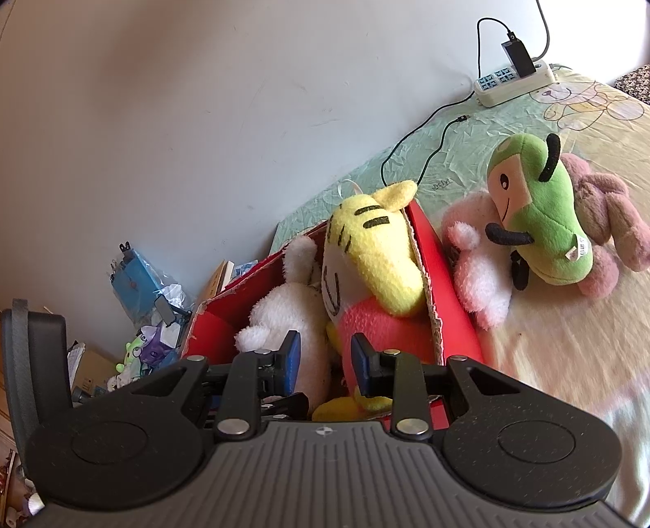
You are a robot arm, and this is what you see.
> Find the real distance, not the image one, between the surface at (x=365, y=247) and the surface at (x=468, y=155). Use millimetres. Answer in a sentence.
From the surface at (x=365, y=247) to the surface at (x=468, y=155) it is 352 millimetres.
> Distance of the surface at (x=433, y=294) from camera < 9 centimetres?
No
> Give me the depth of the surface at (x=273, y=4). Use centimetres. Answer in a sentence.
In camera coordinates, the surface at (x=273, y=4) has a depth of 43.5 centimetres.
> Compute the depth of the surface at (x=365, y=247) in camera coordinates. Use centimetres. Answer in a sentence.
The distance from the camera to the surface at (x=365, y=247) is 18.1 centimetres.
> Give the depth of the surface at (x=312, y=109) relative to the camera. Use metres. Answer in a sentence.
Along the camera's viewing axis, the surface at (x=312, y=109) is 0.593 metres out.
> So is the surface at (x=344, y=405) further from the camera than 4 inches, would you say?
Yes
